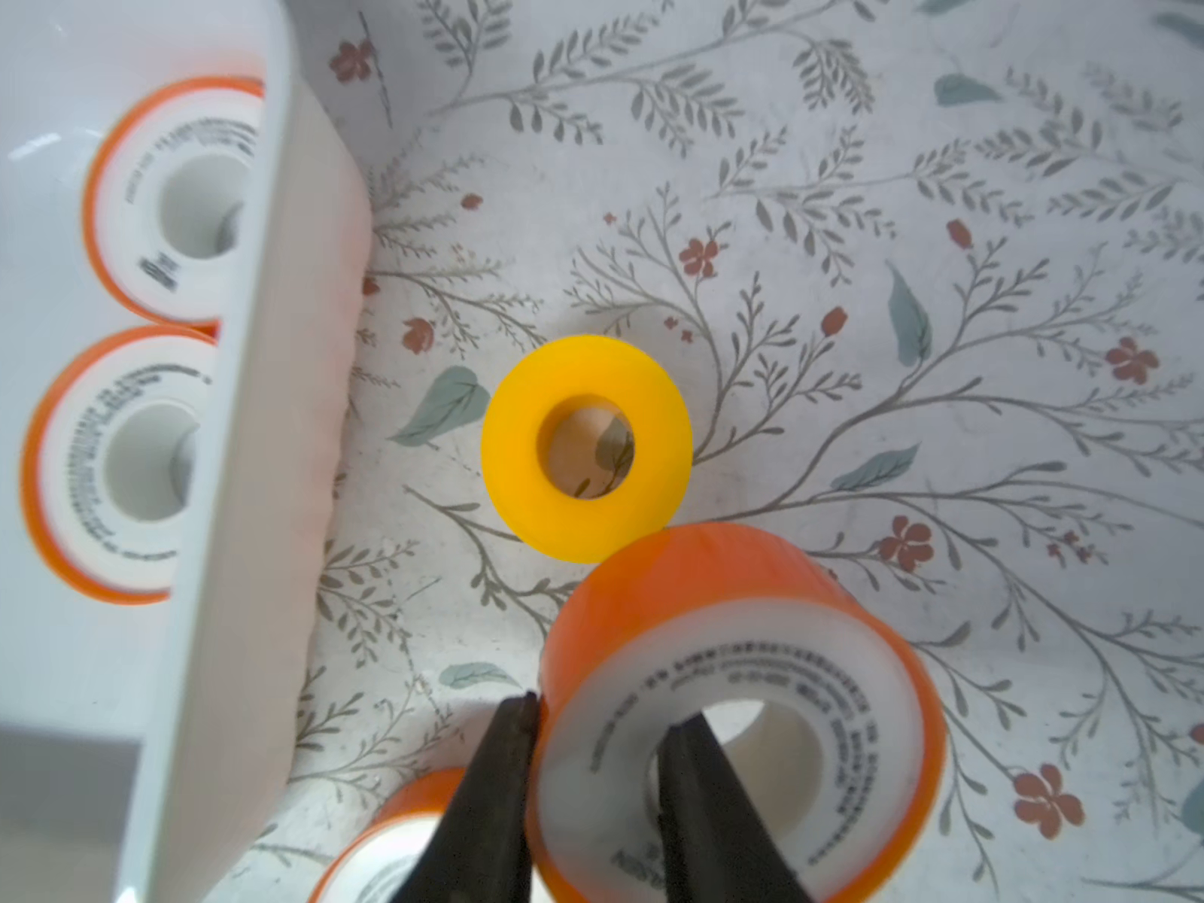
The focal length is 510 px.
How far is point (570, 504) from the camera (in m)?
0.137
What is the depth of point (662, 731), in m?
0.082
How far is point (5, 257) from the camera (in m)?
0.179
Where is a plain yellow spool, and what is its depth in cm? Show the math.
Pixel: (585, 371)
Edges: (490, 496), (680, 396)
Apparent size = sqrt((680 - 490)^2 + (496 - 396)^2) = 215 px
Physical size ≈ 5.8 cm
Distance = focal length * physical size / apparent size = 510 * 5.8 / 215 = 13.8 cm
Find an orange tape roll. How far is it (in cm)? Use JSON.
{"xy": [711, 625], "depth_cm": 7.9}
